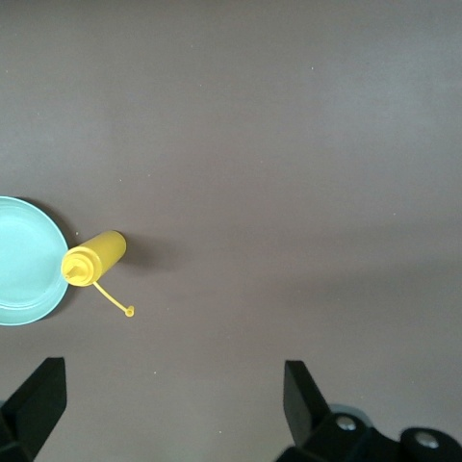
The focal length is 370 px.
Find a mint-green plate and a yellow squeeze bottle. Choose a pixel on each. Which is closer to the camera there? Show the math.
Mint-green plate: pixel (2, 249), depth ~ 56.8 cm
Yellow squeeze bottle: pixel (88, 260), depth ~ 41.9 cm
Depths: 41.9 < 56.8
Closer to the camera: yellow squeeze bottle
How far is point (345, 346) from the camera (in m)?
0.588
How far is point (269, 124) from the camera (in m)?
0.533
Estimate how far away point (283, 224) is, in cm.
55.6
